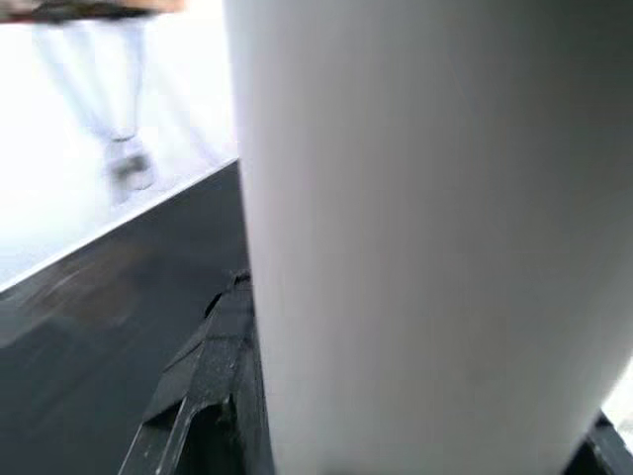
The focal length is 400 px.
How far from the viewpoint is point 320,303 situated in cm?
5.9

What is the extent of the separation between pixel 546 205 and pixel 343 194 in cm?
2.4

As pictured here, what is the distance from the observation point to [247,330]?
7.1 cm

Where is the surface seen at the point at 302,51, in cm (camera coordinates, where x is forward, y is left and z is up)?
(4.6, 0.2, 2.1)

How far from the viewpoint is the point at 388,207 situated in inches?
1.96

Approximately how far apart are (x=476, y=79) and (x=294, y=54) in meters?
0.02

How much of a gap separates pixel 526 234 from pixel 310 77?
3.2 cm

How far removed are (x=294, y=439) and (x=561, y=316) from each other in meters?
0.05

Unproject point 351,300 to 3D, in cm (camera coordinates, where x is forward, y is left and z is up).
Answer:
(5.7, -0.5, -0.9)

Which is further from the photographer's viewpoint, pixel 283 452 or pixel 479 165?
pixel 283 452

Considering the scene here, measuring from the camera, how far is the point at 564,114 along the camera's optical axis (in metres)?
0.04

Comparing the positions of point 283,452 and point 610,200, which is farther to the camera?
point 283,452

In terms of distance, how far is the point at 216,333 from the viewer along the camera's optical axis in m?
0.07

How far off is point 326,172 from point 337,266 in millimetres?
13

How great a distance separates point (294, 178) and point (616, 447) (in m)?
0.06

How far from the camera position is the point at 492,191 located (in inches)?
1.83

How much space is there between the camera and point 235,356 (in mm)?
67

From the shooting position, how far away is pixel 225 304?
78 mm

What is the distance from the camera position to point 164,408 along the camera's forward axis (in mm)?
61

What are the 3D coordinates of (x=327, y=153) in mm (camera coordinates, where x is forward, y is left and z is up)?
(50, -2, 10)
